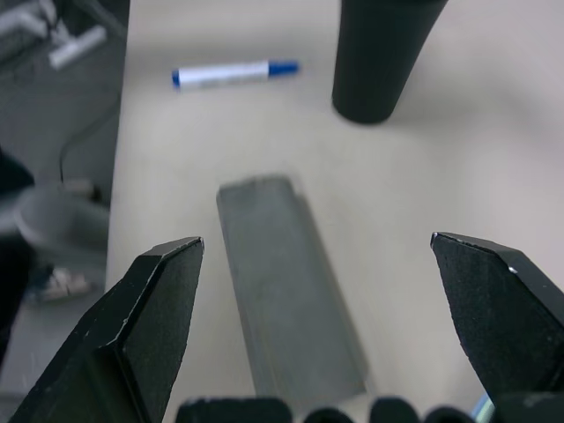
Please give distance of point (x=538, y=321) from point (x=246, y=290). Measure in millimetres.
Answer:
178 mm.
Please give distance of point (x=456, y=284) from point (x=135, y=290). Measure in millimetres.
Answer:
77 mm.
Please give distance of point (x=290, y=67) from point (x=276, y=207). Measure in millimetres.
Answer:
181 mm.
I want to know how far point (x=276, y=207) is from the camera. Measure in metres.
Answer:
0.253 m.
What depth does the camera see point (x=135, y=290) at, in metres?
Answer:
0.067 m.
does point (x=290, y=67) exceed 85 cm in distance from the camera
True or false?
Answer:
False.
